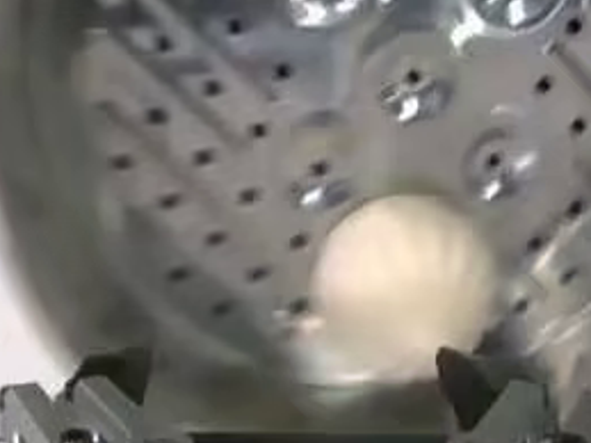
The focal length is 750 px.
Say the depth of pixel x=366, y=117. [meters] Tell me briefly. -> 0.301 metres or so.
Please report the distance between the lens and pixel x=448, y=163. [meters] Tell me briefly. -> 0.313 metres from the camera.
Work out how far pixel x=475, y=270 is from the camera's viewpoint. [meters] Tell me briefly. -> Approximately 0.294 metres.
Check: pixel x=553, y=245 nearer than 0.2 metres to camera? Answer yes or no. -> No
